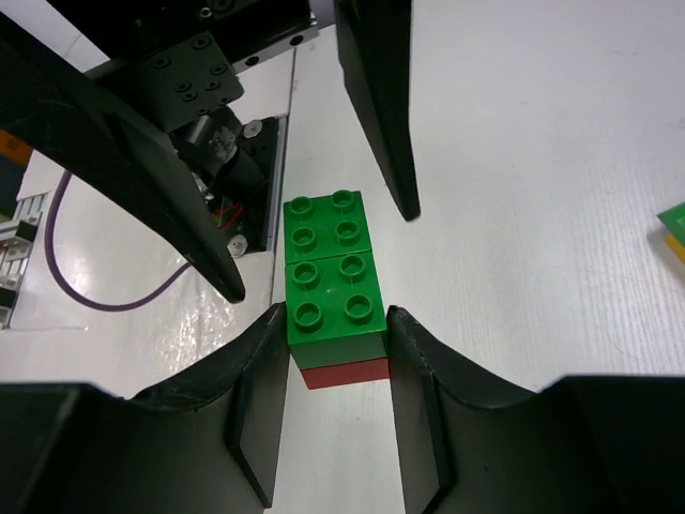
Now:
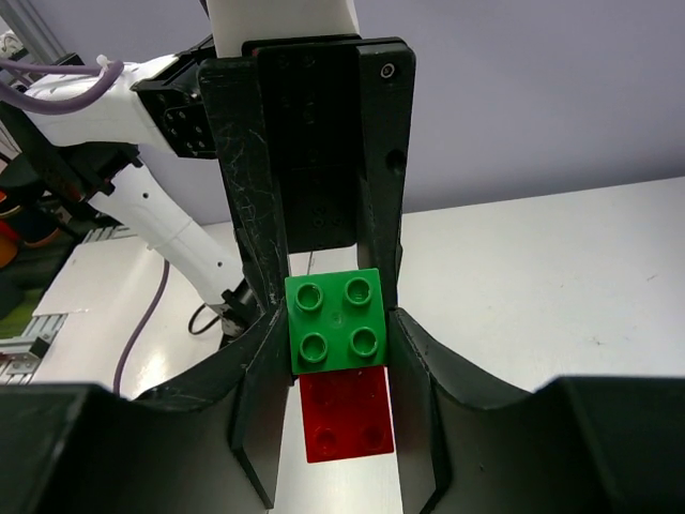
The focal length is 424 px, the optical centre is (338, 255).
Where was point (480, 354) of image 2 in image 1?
[510, 168]
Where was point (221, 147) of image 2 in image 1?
moved
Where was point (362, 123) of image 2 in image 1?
moved
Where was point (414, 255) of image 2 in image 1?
[422, 51]
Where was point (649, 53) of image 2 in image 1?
out of view
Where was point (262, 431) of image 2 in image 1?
on the gripper
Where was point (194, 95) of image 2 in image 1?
out of view
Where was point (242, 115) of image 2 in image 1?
moved
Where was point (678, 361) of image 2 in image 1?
out of view
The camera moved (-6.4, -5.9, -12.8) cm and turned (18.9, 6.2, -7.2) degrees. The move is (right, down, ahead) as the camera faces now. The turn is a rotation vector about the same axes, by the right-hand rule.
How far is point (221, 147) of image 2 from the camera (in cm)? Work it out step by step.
In image 1: it moved, so can't triangulate
Depth by eye ≈ 15.6 cm
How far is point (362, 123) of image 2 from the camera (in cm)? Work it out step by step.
In image 1: it moved, so can't triangulate
Depth by eye ≈ 15.8 cm
